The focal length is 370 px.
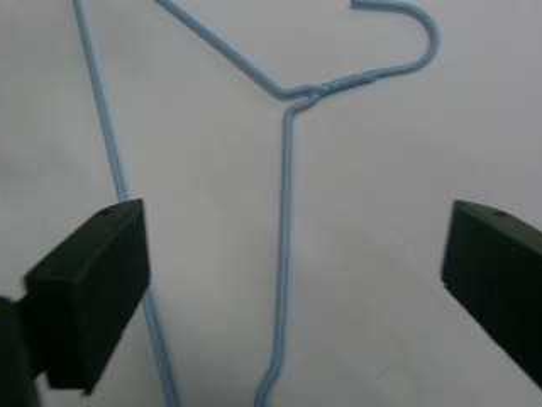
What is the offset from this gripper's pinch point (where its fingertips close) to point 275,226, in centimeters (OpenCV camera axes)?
(-0.3, 0.5, 7.2)

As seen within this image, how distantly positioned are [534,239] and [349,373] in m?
0.112

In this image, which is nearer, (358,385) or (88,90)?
(358,385)

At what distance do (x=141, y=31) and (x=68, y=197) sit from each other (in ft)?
0.377

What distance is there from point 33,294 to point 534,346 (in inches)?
3.61

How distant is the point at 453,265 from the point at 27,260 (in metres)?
0.196

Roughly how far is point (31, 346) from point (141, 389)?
11.6 centimetres

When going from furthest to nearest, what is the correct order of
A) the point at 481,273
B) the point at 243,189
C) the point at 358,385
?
the point at 243,189 > the point at 358,385 > the point at 481,273

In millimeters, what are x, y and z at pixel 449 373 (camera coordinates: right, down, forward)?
(76, 73, 159)

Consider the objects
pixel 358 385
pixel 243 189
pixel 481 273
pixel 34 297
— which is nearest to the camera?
pixel 34 297

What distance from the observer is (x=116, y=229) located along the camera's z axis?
7.8 centimetres

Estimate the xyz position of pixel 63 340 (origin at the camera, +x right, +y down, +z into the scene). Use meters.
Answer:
(-0.037, 0.024, 0.064)

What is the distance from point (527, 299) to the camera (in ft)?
0.233

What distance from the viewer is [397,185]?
0.188 meters

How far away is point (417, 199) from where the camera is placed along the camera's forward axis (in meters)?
0.185

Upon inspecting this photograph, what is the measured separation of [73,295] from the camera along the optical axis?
62 millimetres

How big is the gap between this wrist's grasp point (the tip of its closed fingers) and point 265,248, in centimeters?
7.1

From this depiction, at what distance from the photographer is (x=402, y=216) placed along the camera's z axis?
0.183m

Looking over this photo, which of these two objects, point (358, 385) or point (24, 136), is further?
point (24, 136)

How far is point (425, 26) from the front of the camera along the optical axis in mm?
220

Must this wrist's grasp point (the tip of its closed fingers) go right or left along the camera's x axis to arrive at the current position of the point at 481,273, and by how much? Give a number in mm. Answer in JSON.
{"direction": "right", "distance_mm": 41}

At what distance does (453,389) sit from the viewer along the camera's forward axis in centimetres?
15.7

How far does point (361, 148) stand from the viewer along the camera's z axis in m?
0.196

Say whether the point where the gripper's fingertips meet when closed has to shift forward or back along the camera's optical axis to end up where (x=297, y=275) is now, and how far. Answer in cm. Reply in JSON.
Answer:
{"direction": "forward", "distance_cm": 6.4}

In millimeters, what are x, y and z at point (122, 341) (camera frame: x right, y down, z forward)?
(-70, 65, 171)

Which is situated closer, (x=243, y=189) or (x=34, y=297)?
(x=34, y=297)

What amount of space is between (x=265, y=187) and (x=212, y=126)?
0.156 feet
